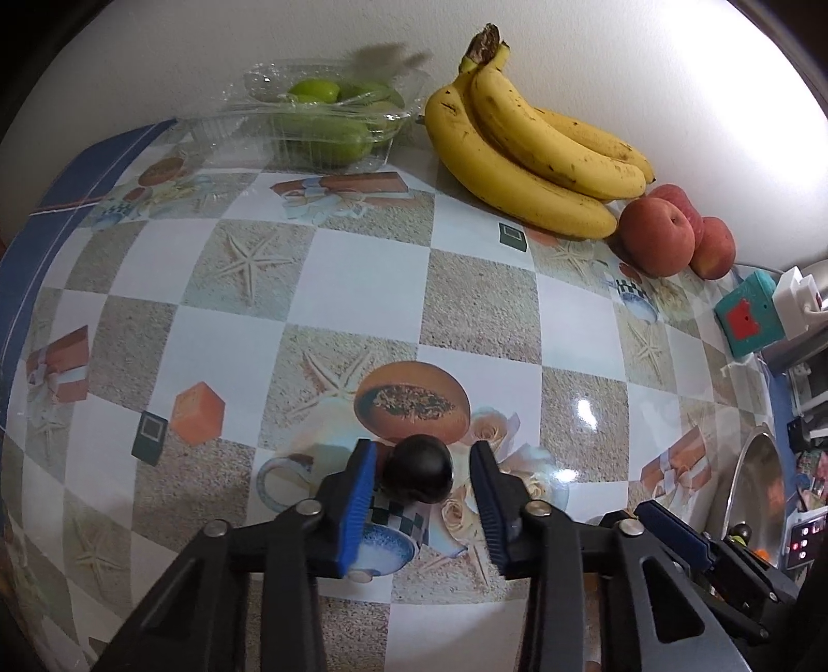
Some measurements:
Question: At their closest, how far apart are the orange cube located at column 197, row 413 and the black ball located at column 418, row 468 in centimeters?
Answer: 7.5 cm

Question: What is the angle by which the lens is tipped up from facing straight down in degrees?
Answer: 27°

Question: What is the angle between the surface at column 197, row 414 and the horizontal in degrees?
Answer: 1°

